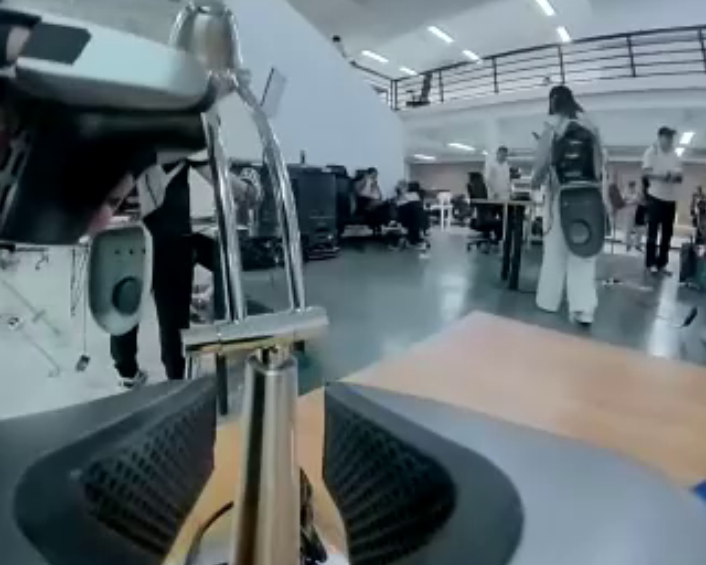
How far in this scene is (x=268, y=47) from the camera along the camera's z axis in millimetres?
2888

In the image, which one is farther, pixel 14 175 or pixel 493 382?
pixel 493 382

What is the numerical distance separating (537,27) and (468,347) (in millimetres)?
7114

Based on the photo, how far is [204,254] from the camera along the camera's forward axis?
1.38 m

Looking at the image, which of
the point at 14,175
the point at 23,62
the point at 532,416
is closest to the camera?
the point at 23,62

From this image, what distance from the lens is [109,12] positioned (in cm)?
178.6

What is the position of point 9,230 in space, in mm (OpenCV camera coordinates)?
(-159, -18, 104)

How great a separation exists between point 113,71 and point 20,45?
0.05 metres

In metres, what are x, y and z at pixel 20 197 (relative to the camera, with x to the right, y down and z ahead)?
(-0.153, -0.035, 0.104)

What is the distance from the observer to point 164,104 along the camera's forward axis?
0.319ft

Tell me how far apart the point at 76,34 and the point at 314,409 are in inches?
18.82

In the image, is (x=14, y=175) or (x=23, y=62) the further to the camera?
(x=14, y=175)

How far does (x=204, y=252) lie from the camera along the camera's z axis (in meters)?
1.38

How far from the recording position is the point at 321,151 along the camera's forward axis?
12.703ft

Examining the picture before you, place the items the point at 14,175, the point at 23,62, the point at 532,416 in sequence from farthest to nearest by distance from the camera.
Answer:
the point at 532,416
the point at 14,175
the point at 23,62

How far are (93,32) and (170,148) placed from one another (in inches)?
2.57

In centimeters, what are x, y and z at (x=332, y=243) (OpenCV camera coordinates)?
(-23.8, -45.0, 391.6)

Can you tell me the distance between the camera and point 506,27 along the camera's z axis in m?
5.18

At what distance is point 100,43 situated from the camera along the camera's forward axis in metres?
0.08

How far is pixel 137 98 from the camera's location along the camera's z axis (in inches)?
3.58

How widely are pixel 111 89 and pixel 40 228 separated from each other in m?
0.08

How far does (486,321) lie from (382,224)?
13.026 feet
